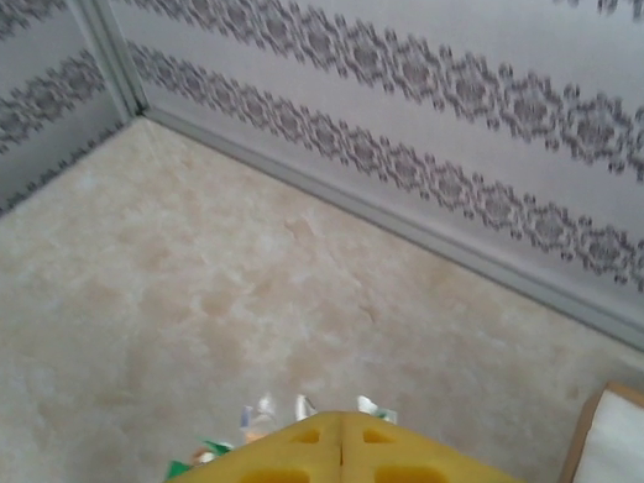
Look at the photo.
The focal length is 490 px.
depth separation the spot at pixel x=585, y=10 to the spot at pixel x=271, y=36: 21.3 cm
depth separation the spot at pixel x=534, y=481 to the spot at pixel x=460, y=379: 6.5 cm
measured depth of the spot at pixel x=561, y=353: 50.4 cm
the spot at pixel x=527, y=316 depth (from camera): 53.4 cm
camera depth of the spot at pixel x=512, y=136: 47.5 cm
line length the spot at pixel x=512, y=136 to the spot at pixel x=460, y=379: 25.2 cm
